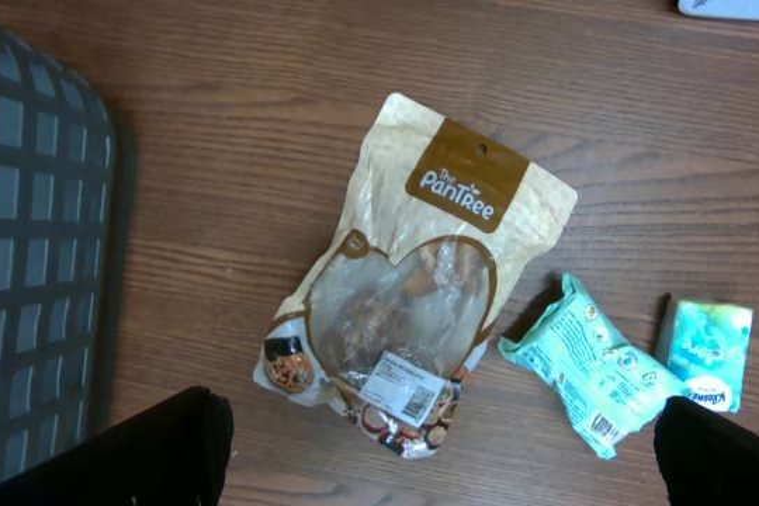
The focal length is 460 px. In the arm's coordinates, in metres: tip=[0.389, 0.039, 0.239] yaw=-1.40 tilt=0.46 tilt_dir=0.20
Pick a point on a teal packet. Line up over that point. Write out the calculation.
Teal packet: at (613, 385)
Going straight down, the gripper lands at: (441, 304)
Gap right in the image ≈ 0.117 m
Gap up in the image ≈ -0.055 m
Image right, in the arm's axes = (cos(yaw), sin(yaw)) = (cos(-1.40), sin(-1.40)) = (0.170, -0.985)
Image up, in the arm's axes = (-sin(yaw), cos(yaw)) = (0.985, 0.170)
Move = gap right · image right + gap up · image up = 0.117 · (0.170, -0.985) + (-0.055) · (0.985, 0.170) = (-0.034, -0.125) m
Target = tip + move = (0.389, 0.039) + (-0.034, -0.125) = (0.355, -0.086) m
Distance to move = √((-0.034)² + (-0.125)²) = 0.130 m
Lined up to begin with (within 0.02 m)? 0.130 ≥ 0.02, so no
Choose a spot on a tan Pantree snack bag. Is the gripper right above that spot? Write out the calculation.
Tan Pantree snack bag: at (457, 210)
Going straight down, the gripper lands at: (441, 304)
Gap right in the image ≈ 0.010 m
Gap up in the image ≈ 0.063 m
Image right, in the arm's axes = (cos(yaw), sin(yaw)) = (cos(-1.40), sin(-1.40)) = (0.170, -0.985)
Image up, in the arm's axes = (-sin(yaw), cos(yaw)) = (0.985, 0.170)
Move = gap right · image right + gap up · image up = 0.010 · (0.170, -0.985) + 0.063 · (0.985, 0.170) = (0.064, 0.001) m
Target = tip + move = (0.389, 0.039) + (0.064, 0.001) = (0.453, 0.040) m
Distance to move = √(0.064² + 0.001²) = 0.064 m
Lined up (within 0.02 m)? 0.064 ≥ 0.02, so no
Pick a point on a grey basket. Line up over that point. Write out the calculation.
Grey basket: at (51, 132)
Going straight down, the gripper lands at: (441, 304)
Gap right in the image ≈ -0.215 m
Gap up in the image ≈ 0.099 m
Image right, in the arm's axes = (cos(yaw), sin(yaw)) = (cos(-1.40), sin(-1.40)) = (0.170, -0.985)
Image up, in the arm's axes = (-sin(yaw), cos(yaw)) = (0.985, 0.170)
Move = gap right · image right + gap up · image up = -0.215 · (0.170, -0.985) + 0.099 · (0.985, 0.170) = (0.061, 0.229) m
Target = tip + move = (0.389, 0.039) + (0.061, 0.229) = (0.450, 0.268) m
Distance to move = √(0.061² + 0.229²) = 0.237 m
Lined up to begin with (within 0.02 m)? 0.237 ≥ 0.02, so no
